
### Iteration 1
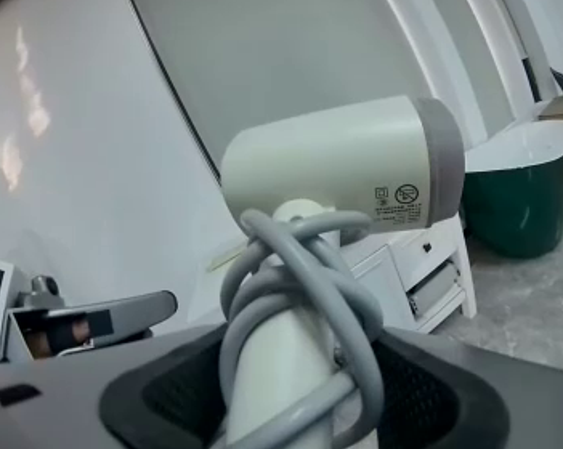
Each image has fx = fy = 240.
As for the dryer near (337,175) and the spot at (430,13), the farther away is the spot at (430,13).
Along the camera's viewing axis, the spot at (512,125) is 161.5 cm out.
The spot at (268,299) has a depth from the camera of 9.1 cm.

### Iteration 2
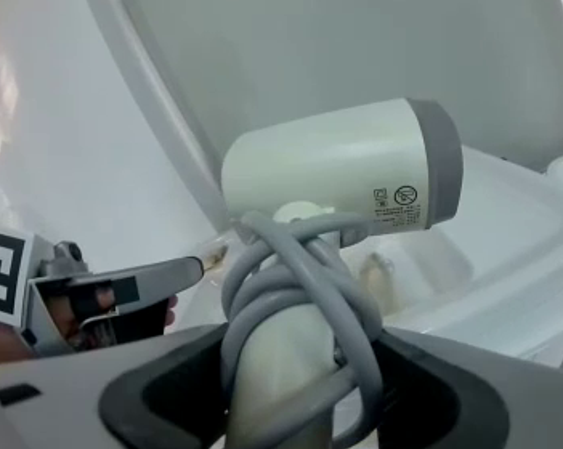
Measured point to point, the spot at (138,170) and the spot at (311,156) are 80.5 cm apart.

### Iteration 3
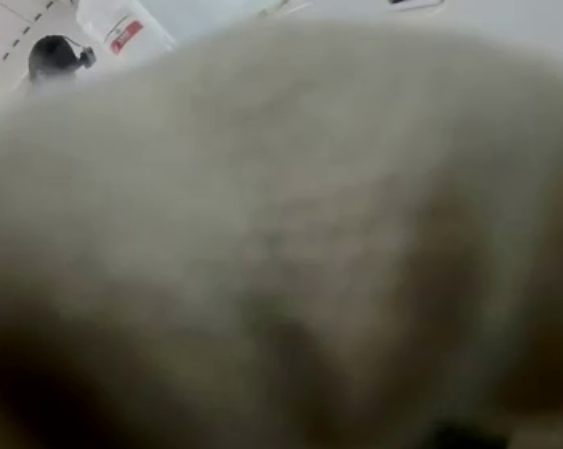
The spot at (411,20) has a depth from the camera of 13.8 cm.
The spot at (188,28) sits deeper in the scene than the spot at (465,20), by 55.5 cm.
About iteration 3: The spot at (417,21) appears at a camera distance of 13.5 cm.
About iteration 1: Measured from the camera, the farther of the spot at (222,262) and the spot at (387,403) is the spot at (222,262).
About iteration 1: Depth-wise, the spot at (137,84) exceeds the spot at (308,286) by 87.1 cm.
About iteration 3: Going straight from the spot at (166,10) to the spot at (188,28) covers 19.4 cm.
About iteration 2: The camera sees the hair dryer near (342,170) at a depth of 11.1 cm.
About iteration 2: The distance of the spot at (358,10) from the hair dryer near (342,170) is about 76.6 cm.
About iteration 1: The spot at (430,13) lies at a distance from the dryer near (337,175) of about 205.2 cm.
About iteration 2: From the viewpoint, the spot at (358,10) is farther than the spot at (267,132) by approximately 41.4 cm.
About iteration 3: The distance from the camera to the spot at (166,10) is 69.1 cm.
